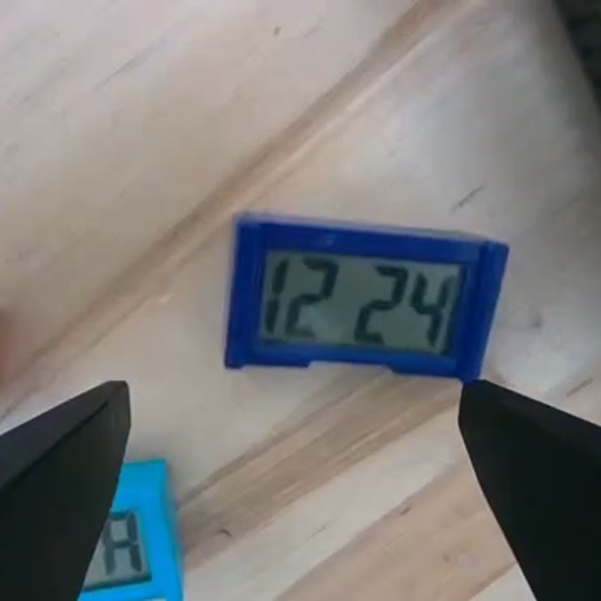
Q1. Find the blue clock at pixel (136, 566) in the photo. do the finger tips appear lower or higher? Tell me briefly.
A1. The finger tips are higher in the photo.

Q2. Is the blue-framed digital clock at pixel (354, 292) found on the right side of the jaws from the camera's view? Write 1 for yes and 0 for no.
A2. 1

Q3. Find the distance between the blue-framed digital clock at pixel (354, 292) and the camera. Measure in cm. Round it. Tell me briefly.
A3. Close to 12 cm.

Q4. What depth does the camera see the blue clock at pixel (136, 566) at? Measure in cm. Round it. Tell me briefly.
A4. 14 cm.

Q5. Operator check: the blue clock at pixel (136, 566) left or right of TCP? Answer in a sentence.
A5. I'd say left.

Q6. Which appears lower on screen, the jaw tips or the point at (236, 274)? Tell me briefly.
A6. The jaw tips are lower in the image.

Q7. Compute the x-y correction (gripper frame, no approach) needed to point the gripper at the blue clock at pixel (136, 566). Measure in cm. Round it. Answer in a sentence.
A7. Move the gripper 4 cm left and 6 cm down.

